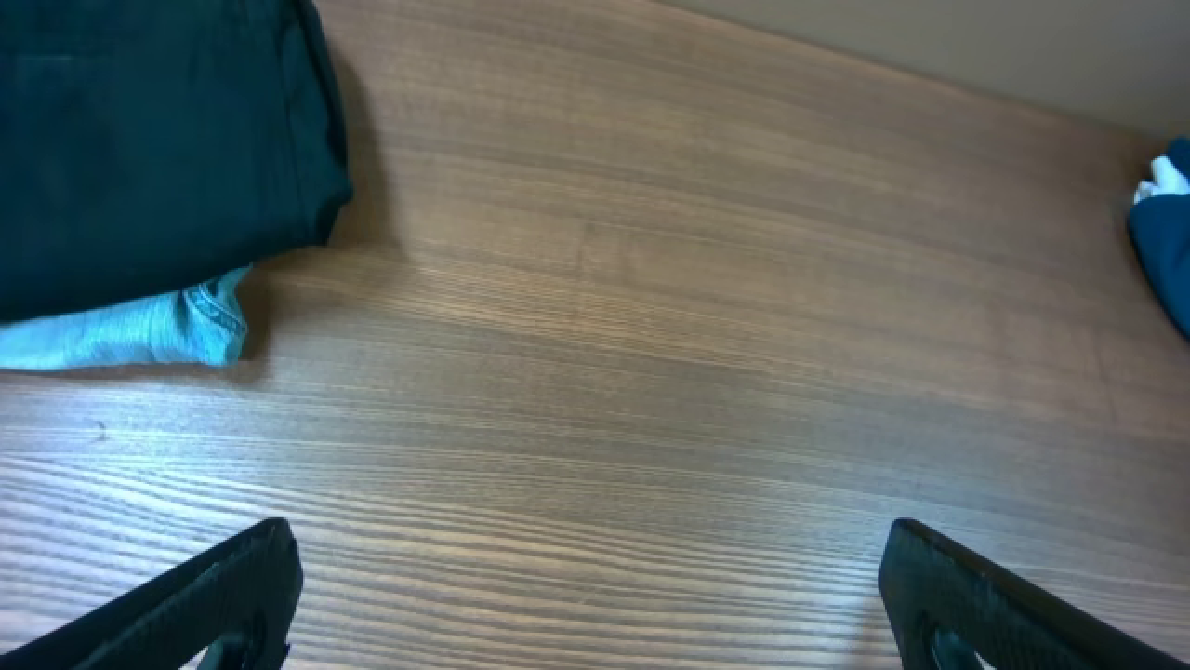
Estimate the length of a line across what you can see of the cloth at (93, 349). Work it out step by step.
Actual size ≈ 12.0 cm
Opposite edges: (12, 368), (240, 315)
Size in the image = √((240 − 12)² + (368 − 315)²) = 234 px
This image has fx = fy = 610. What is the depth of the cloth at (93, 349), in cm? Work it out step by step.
Distance from the camera = focal length × actual size / size in the image = 610 × 12.0 / 234 = 31.3 cm
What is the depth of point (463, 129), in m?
0.472
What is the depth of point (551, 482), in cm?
37.6
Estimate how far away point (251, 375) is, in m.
0.359
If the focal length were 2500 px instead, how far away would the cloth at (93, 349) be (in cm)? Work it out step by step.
Distance from the camera = focal length × actual size / size in the image = 2500 × 12.0 / 234 = 128.2 cm
